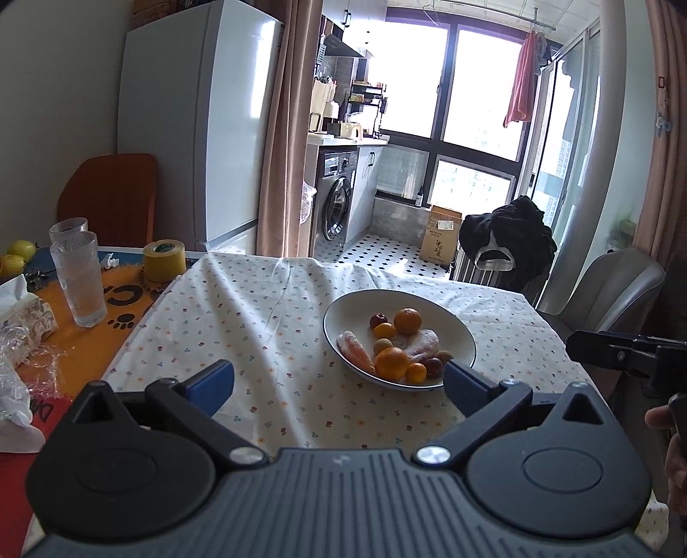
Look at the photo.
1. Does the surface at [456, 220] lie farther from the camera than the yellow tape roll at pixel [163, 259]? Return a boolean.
True
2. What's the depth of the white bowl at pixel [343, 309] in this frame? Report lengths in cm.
It's 45 centimetres away.
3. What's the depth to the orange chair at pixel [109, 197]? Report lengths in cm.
I'd estimate 88 centimetres.
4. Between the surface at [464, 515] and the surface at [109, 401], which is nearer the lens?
Looks like the surface at [464, 515].
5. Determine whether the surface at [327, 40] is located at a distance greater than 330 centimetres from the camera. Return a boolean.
False
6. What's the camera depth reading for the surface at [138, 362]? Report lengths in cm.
Somewhere near 32 centimetres.
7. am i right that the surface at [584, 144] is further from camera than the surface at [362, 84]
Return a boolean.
False
